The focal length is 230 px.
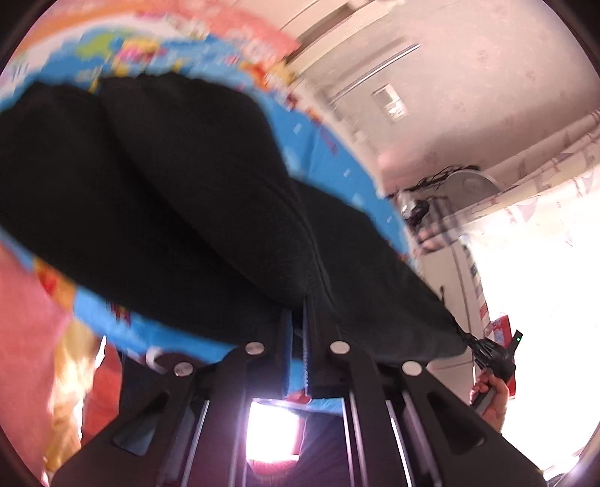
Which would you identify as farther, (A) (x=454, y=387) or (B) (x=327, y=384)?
(A) (x=454, y=387)

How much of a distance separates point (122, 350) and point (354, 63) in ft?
3.51

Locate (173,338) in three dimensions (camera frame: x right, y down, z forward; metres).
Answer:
(-0.096, 0.070, 0.148)

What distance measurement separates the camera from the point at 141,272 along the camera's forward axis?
0.465ft

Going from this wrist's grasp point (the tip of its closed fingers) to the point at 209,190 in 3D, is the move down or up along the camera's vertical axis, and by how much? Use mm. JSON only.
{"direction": "up", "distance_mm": 71}

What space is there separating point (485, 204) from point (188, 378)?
101.5 cm

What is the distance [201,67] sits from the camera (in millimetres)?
291

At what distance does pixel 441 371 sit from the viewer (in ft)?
1.67

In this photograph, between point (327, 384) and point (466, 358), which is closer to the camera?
point (327, 384)

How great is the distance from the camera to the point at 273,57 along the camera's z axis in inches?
20.06

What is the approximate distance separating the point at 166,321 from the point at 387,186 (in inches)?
48.51

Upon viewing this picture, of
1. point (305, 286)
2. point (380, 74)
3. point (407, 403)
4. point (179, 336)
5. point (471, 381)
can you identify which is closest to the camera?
point (407, 403)

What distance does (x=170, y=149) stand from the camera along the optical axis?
14.2 centimetres

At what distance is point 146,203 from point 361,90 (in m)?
0.98

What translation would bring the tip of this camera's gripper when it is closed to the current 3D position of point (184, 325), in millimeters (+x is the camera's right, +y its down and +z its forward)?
(-83, 23, 17)

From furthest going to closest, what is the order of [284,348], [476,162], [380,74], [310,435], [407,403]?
[476,162] > [380,74] > [310,435] > [284,348] > [407,403]

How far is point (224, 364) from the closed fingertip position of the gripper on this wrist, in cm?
6.7

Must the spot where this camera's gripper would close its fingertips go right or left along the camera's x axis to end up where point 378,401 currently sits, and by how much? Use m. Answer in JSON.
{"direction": "right", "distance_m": 0.023}

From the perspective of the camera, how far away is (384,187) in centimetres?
116.9

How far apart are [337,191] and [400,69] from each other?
748mm

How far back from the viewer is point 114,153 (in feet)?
0.47

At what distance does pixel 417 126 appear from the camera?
33.90 inches

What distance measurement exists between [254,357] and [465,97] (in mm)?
1193

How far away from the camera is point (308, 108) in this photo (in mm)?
506

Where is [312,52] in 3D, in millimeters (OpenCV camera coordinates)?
(54, -738, 643)

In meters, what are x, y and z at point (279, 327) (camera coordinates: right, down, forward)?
(-0.009, 0.035, 0.098)

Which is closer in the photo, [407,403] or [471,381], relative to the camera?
[407,403]
